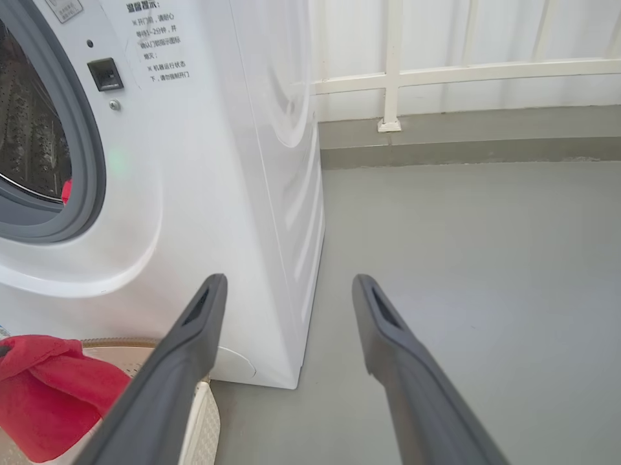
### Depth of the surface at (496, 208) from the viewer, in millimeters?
About 771 mm from the camera.

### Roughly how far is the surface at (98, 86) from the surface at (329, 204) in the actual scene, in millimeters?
Approximately 676 mm.

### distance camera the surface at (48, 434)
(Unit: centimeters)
Maybe 27.7 cm.

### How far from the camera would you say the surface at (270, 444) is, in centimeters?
I'd estimate 43.1 cm.

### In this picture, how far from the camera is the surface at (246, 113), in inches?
That's 9.3 in.

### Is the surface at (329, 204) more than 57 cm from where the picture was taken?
yes

